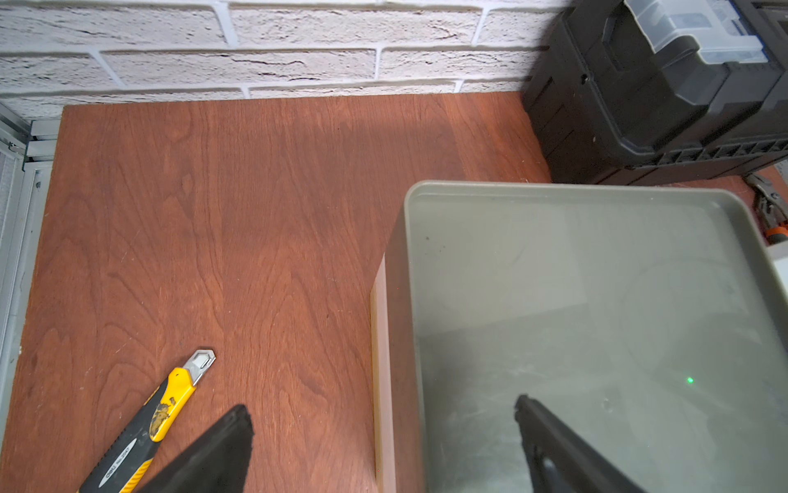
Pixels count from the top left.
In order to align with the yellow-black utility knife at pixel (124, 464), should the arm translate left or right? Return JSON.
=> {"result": "left"}
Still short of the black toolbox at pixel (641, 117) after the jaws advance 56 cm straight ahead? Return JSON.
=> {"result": false}
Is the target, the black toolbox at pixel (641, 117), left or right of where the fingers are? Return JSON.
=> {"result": "right"}
